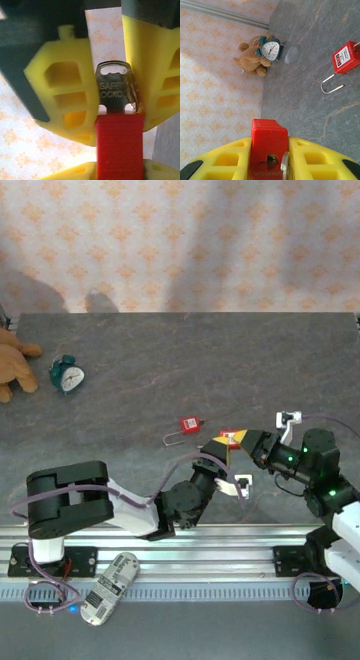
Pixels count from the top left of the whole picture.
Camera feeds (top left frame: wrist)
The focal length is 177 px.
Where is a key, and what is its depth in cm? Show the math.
Location: (118, 130)
Edges: (97, 136), (142, 135)
Size in pixels = sqrt((142 - 97)**2 + (136 - 135)**2) = 45 px
Physical size ~ 1.9 cm
Depth = focal length * physical size / size in pixels = 177 * 1.9 / 45 = 7.5 cm
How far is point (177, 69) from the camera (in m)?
0.059
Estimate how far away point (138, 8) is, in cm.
7.3
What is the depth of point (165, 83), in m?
0.067
